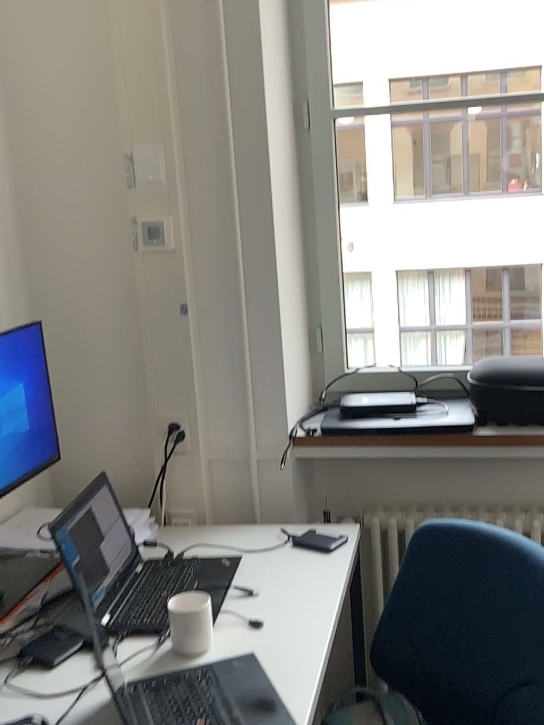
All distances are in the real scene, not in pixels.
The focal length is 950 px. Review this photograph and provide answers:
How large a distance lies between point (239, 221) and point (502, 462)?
0.91 meters

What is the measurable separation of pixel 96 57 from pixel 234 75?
34cm

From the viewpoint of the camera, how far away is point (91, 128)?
235 cm

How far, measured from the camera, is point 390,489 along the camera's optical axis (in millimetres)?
2505

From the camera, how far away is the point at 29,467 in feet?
6.85

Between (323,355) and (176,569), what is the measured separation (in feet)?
2.75

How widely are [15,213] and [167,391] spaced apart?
58 cm

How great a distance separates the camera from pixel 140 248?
2.37 m

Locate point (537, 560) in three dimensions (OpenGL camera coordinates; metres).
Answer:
(0.48, -0.35, -1.67)

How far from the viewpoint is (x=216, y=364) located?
2411 mm

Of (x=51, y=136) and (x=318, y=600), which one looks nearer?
(x=318, y=600)

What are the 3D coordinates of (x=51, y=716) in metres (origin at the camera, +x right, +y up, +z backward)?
(-0.36, -0.57, -1.56)

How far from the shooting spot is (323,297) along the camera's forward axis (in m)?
2.61

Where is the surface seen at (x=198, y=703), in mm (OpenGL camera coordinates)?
(-116, -541, -1513)

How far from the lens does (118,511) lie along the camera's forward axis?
234cm

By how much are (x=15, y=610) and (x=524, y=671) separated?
3.21 feet

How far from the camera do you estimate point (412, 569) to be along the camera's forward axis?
1.87 meters

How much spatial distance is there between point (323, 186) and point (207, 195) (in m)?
0.38

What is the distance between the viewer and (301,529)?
2.36m
